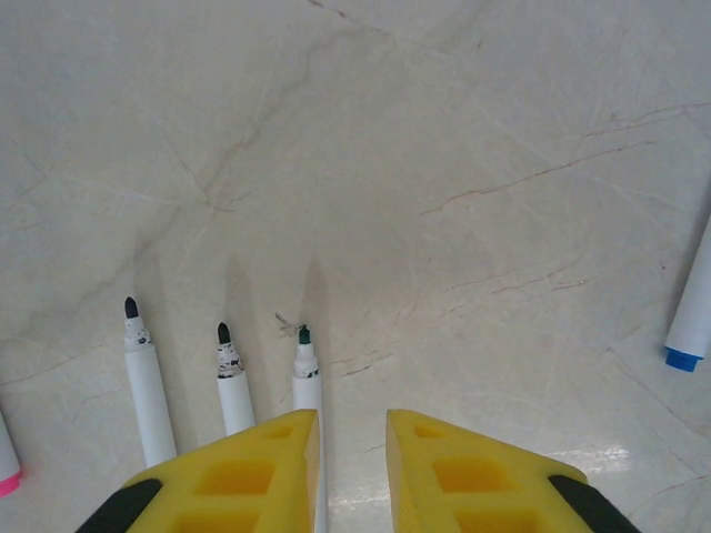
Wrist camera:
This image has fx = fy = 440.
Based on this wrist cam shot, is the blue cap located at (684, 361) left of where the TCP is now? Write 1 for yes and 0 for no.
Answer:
0
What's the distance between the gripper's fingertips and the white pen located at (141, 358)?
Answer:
The white pen located at (141, 358) is 80 millimeters away.
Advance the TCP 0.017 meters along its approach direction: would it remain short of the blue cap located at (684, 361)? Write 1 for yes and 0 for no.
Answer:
1
